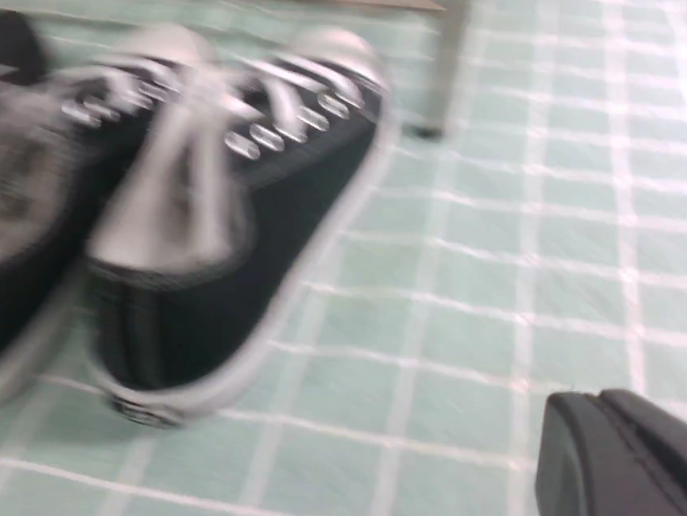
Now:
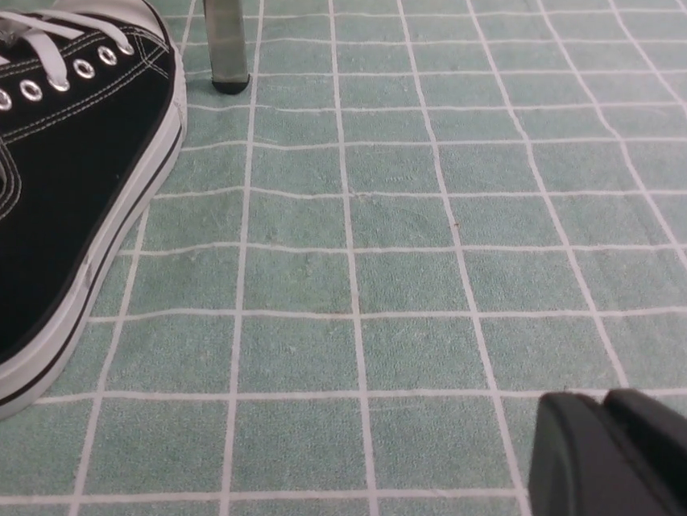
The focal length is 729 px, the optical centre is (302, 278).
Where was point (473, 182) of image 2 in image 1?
[661, 265]
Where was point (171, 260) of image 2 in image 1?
[353, 301]
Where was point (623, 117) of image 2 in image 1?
out of view
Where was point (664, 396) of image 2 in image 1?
out of view
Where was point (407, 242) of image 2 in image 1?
[581, 318]
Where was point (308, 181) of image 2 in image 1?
[491, 240]
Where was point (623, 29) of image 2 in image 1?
out of view
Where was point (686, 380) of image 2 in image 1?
out of view
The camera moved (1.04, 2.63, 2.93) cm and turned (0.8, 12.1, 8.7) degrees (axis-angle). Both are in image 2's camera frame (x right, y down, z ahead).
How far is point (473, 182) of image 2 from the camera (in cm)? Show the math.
In image 1: (661, 265)
Lens distortion: small
Corrected for the turn = (661, 265) rotated by (-0.8, -12.1, -8.7) degrees = (481, 237)
Disparity in y = 237 - 182 = 55 px
Pixels from centre = 237 - 278 = -41 px
Depth = (focal length × move down - pixels from centre × move ahead) / disparity = (729 × 2.63 - (-41) × 2.93) / 55 = (1917.27 - (-120.13)) / 55 = 2037.4 / 55 = 37.0 cm
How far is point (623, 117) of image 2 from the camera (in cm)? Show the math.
In image 1: out of view, so can't triangulate
Depth ≈ 40.7 cm
